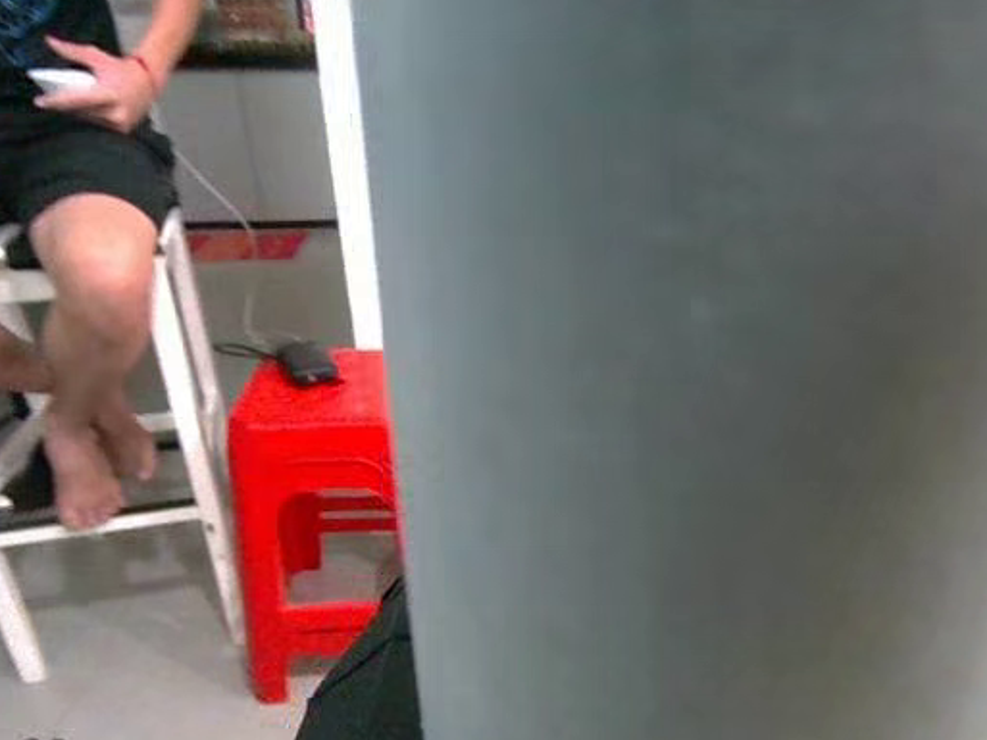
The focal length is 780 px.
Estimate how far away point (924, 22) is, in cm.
3.7
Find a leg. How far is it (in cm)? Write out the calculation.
Pixel: (95, 241)
Endpoints: (93, 195), (93, 527)
Size in the image = 527 - 195 = 332 px
Real size ~ 41.5 cm
Distance from the camera = focal length * real size / size in the image = 780 * 41.5 / 332 = 97.5 cm
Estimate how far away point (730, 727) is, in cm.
5.0
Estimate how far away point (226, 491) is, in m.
1.172
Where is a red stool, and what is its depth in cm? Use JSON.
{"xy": [308, 446], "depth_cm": 99.0}
